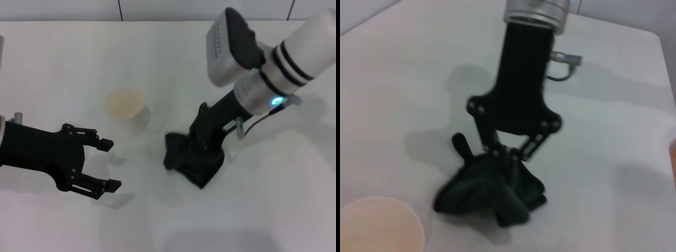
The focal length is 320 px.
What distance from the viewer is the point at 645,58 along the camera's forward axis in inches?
26.66

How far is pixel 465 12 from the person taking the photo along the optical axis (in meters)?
0.72

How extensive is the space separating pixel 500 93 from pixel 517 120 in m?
0.03

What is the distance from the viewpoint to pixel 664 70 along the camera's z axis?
2.130ft

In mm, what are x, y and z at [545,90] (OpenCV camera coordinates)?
(69, -62, 534)

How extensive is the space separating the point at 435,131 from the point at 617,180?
0.24 meters

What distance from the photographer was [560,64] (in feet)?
2.00

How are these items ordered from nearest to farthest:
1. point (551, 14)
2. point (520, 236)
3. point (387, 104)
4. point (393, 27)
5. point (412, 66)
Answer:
point (551, 14)
point (520, 236)
point (387, 104)
point (412, 66)
point (393, 27)

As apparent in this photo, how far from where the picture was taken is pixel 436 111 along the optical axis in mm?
452

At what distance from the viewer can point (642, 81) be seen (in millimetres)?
602

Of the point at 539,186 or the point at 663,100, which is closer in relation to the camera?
the point at 539,186

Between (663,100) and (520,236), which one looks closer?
(520,236)

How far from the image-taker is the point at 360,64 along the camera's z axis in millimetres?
512

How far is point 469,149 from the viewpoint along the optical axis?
40.2 cm

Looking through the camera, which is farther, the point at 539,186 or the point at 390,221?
the point at 539,186

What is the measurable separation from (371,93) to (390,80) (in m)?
0.04

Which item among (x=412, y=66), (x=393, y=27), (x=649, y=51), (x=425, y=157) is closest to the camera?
(x=425, y=157)

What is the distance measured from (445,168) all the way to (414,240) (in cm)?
14.4

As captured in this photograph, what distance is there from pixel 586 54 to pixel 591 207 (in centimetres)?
38.0

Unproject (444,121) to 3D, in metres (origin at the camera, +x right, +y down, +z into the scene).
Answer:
(-0.082, -0.007, 0.438)

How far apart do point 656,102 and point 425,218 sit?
43.0 cm

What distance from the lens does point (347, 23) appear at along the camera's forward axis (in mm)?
575

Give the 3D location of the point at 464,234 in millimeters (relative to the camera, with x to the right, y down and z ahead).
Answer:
(-40, 106, 317)
